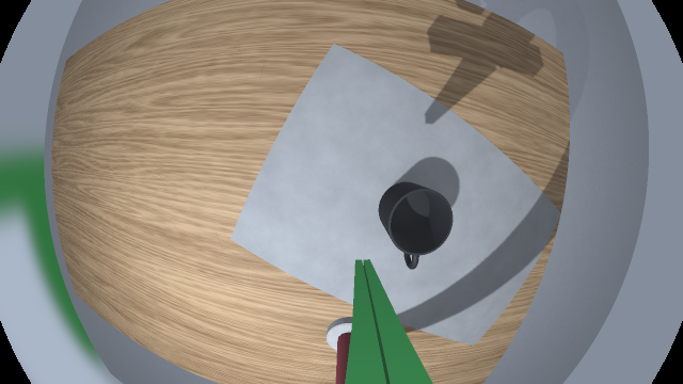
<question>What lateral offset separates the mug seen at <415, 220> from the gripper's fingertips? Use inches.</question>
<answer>4.2 inches right.</answer>
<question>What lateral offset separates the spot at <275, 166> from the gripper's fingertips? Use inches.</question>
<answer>4.7 inches left.</answer>
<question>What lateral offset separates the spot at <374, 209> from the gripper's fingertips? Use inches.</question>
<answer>1.5 inches right.</answer>
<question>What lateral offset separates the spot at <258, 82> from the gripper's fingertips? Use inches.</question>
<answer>6.0 inches left.</answer>
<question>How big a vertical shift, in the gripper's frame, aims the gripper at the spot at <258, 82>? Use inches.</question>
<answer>7.9 inches up.</answer>
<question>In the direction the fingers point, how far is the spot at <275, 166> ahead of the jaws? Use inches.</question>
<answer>9.1 inches.</answer>
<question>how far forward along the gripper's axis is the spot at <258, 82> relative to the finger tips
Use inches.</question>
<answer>9.1 inches.</answer>
